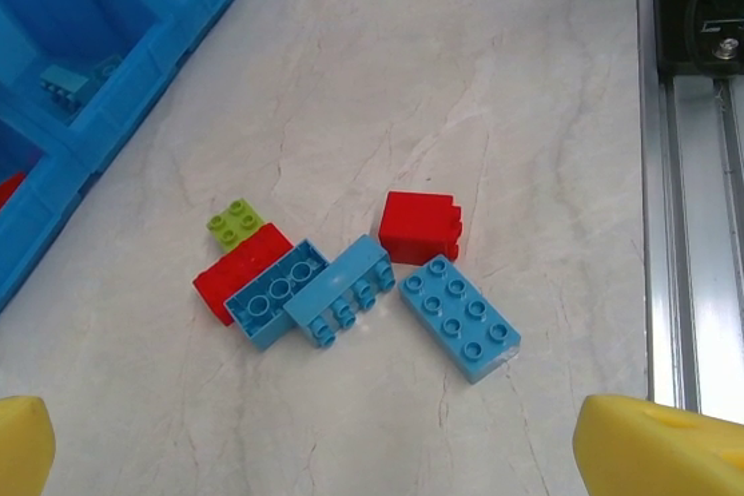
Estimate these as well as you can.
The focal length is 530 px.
What's the actual width across the blue lego at 466,325? -> 3 cm
longest dimension the blue lego at 466,325 -> 6 cm
What is the direct line distance between the light blue brick at 255,305 and the red lego at 421,223? -> 11 cm
What is the distance between the camera and the red lego at 421,223? -> 30 cm
